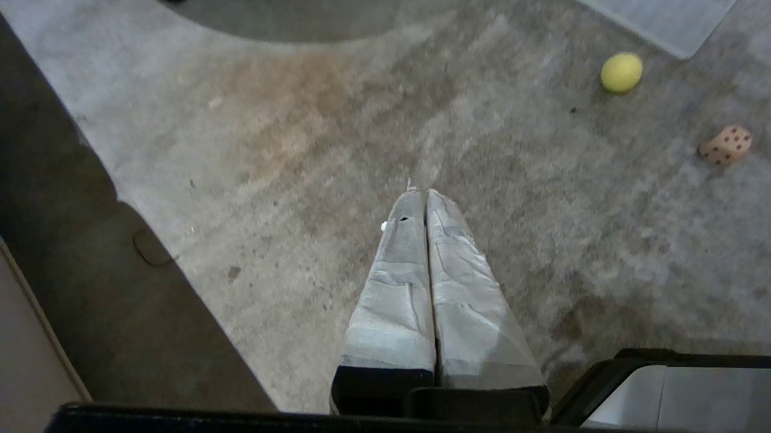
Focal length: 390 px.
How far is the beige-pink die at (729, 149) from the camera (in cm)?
64.2
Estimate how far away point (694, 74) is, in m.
0.731
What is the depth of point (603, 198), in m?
0.677
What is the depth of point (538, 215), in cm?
67.5
